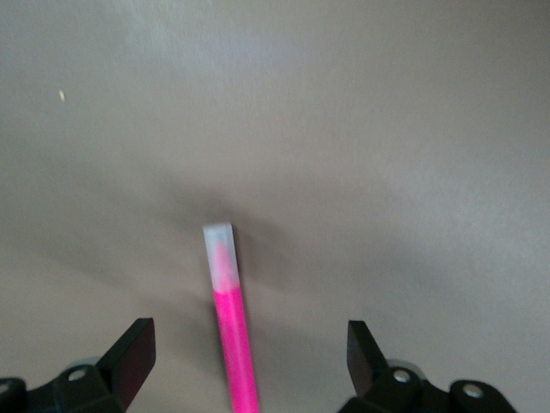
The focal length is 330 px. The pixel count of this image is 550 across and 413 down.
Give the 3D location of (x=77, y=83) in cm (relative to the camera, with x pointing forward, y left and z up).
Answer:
(16.4, 9.9, 6.2)

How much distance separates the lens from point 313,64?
0.16m

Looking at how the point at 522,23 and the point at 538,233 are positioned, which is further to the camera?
the point at 538,233

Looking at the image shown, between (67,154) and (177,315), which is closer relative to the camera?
(67,154)

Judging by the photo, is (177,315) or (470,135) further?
(177,315)

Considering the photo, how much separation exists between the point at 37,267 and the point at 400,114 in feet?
0.70

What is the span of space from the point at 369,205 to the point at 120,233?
137mm

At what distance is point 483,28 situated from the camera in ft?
0.53

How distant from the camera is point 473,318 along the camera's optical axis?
7.82 inches

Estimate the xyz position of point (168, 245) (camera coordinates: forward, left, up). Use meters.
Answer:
(0.184, 0.060, -0.021)

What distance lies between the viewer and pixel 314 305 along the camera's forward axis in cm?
19.4

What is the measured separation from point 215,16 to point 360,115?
0.09 meters

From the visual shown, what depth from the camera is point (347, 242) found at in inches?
7.31

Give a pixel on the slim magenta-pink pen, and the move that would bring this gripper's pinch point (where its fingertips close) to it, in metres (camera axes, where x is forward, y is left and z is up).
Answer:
[230,327], offset (0.023, 0.015, -0.007)

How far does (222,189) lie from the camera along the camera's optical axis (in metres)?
0.18

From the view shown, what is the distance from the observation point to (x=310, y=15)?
0.16 m

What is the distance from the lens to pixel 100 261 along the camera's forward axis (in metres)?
0.18
